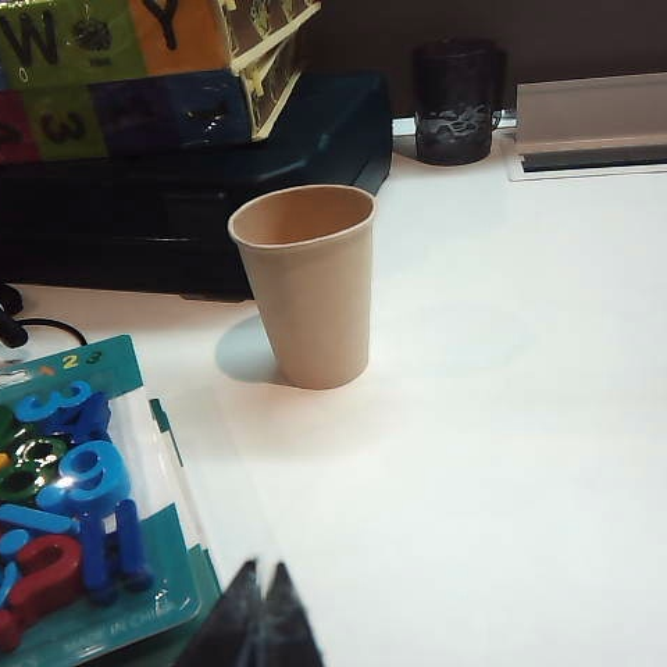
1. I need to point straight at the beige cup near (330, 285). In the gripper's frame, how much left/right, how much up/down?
1.0 centimeters to the right, 4.8 centimeters down.
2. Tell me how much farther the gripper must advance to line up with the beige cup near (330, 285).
21.5 centimeters.
